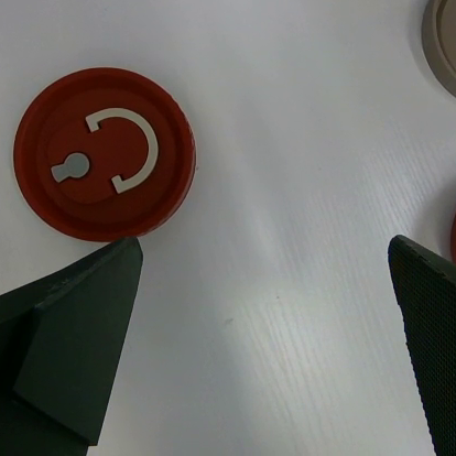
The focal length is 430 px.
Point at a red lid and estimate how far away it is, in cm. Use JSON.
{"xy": [106, 150], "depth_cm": 27.8}
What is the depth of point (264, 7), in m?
0.309
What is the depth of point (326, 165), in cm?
30.4
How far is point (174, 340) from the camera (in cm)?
28.7
